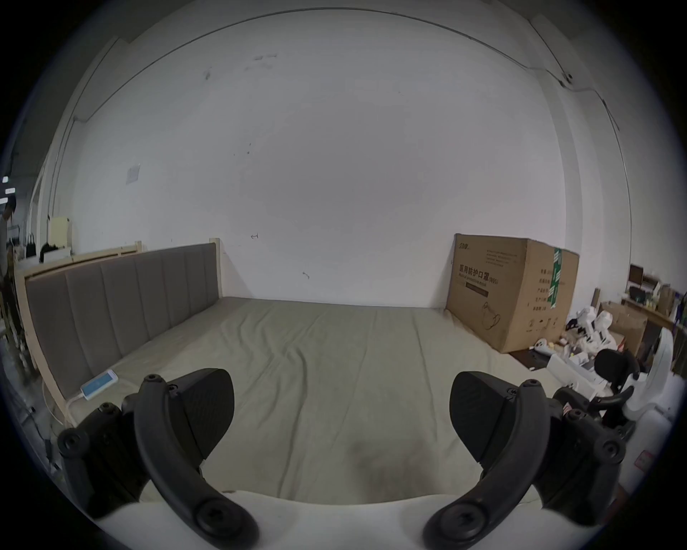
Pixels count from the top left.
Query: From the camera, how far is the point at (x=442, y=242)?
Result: 1183 mm
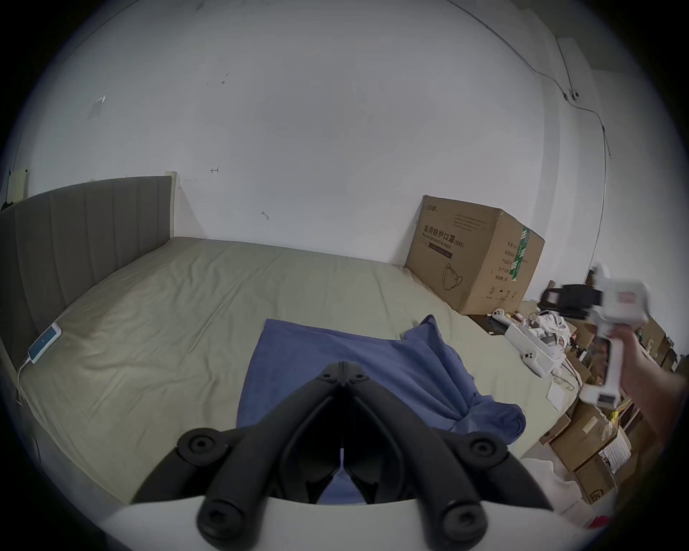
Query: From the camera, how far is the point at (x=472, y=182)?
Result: 1211 mm
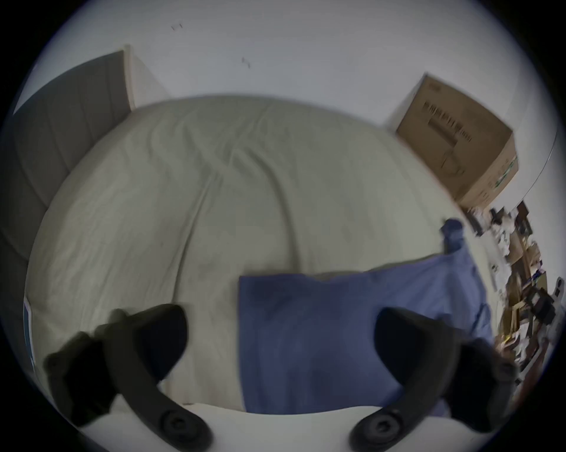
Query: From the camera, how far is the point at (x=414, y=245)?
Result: 258 mm
